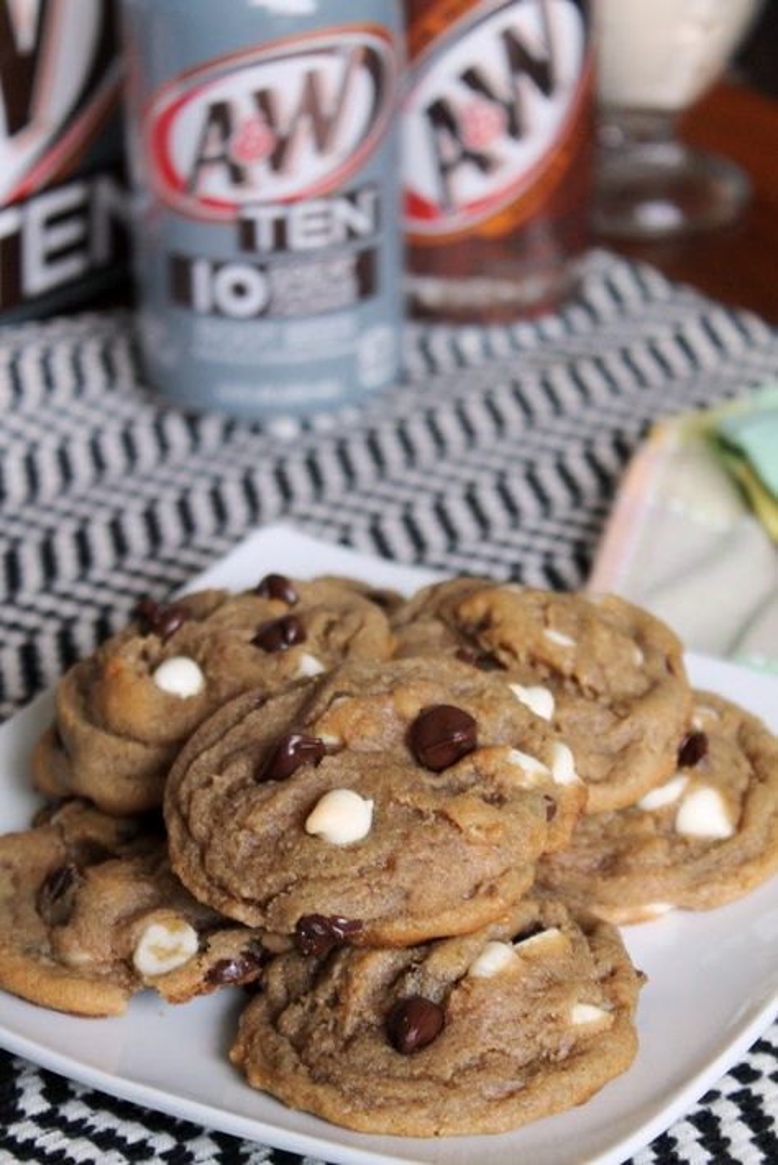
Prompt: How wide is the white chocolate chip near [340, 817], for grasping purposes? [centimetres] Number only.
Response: 1.1

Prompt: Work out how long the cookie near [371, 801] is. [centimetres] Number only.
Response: 7.0

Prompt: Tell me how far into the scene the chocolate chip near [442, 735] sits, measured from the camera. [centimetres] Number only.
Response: 47.3

